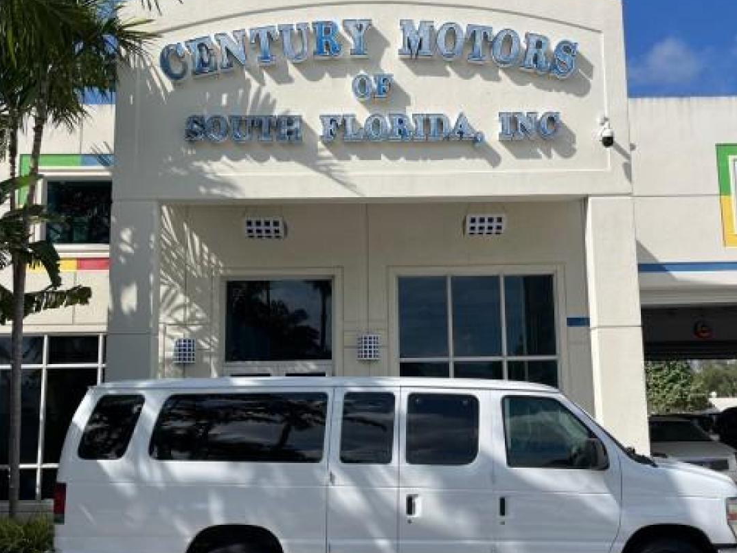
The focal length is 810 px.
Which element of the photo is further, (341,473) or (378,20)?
(378,20)

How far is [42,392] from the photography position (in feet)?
41.3

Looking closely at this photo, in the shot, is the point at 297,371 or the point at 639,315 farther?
the point at 297,371

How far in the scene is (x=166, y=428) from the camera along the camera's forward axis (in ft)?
22.0

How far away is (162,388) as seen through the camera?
6.84 meters

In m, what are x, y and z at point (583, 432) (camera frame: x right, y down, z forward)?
(1.75, 1.27, 6.45)

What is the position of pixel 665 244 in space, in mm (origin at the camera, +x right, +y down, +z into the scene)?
(4906, -534, 13189)

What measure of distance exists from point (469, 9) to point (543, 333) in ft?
16.1

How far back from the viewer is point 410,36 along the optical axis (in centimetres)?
1095

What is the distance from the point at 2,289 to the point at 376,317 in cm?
515

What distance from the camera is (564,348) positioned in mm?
12141

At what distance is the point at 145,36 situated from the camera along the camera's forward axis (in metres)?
10.2

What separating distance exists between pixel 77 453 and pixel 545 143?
7134 millimetres

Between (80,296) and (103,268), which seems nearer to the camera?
(80,296)

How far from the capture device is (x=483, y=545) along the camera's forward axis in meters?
6.26

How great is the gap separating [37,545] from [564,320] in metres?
7.79

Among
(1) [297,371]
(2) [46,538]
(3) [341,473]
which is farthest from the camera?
(1) [297,371]

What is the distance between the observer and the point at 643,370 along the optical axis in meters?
10.4

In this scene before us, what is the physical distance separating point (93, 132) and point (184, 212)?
2.21 meters

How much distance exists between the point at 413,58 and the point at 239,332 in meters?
4.87

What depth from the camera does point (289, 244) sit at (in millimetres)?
12504

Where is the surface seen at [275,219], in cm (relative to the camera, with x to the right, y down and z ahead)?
(-138, -85, 1212)

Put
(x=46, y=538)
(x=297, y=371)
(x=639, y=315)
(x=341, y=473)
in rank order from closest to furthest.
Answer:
(x=341, y=473)
(x=46, y=538)
(x=639, y=315)
(x=297, y=371)
